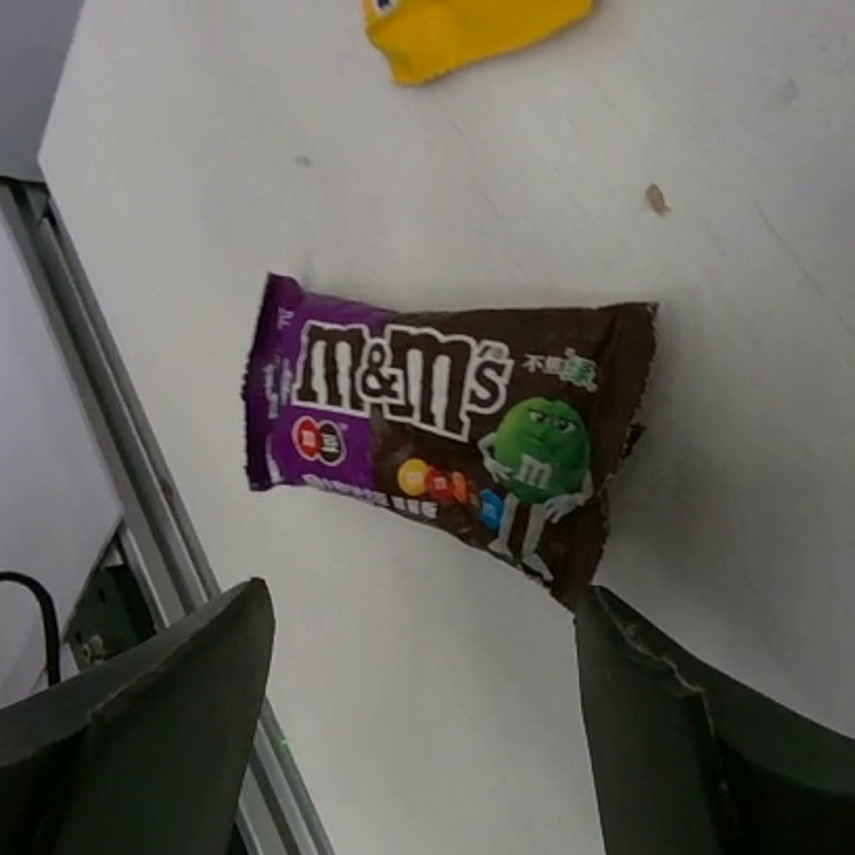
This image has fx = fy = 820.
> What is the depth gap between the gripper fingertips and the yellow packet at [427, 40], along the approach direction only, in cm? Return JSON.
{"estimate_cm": 12.3}
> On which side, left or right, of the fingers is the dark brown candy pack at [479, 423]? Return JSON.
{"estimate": "right"}
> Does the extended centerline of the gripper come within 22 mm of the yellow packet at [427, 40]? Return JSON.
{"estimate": false}
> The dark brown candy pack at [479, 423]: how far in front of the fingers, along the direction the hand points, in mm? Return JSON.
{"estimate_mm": 45}
